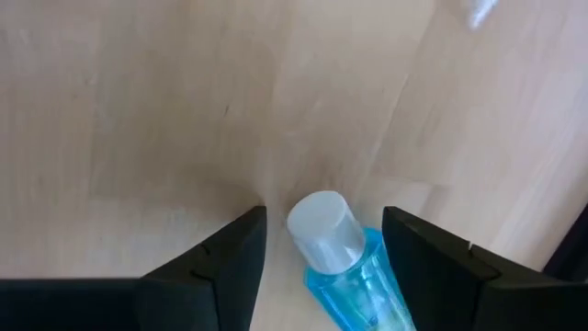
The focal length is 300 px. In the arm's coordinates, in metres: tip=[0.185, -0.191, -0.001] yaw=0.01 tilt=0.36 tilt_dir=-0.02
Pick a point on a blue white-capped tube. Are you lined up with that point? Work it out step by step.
Blue white-capped tube: at (339, 253)
Spot straight below the gripper: (323, 217)
Gap right in the image ~ 0.000 m
Gap up in the image ~ -0.008 m
Image right, in the arm's axes = (cos(yaw), sin(yaw)) = (cos(0.01), sin(0.01)) = (1.000, 0.010)
Image up, in the arm's axes = (-sin(yaw), cos(yaw)) = (-0.010, 1.000)
Move = gap right * image right + gap up * image up = 0.000 * (1.000, 0.010) + (-0.008) * (-0.010, 1.000) = (0.000, -0.008) m
Goal = tip + move = (0.185, -0.191) + (0.000, -0.008) = (0.185, -0.199) m
Distance to move = sqrt(0.000**2 + (-0.008)**2) = 0.008 m
Lined up (within 0.02 m)? 0.008 < 0.02, so yes
